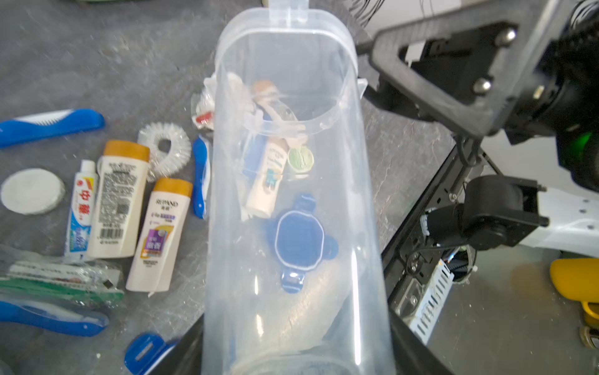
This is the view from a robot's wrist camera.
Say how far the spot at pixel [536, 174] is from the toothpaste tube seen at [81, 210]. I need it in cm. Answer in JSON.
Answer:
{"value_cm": 84.4}
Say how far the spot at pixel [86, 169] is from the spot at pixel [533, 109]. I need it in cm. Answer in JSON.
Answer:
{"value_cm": 42.5}
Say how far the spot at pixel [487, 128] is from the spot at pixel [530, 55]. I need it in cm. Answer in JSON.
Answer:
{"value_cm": 3.4}
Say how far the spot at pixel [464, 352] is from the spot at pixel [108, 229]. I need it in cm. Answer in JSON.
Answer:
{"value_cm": 52.8}
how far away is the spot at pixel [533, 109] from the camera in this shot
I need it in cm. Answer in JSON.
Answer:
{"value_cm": 15.9}
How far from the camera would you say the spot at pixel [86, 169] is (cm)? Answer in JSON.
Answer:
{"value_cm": 23.4}
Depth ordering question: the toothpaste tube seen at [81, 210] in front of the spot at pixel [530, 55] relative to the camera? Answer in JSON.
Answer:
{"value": false}
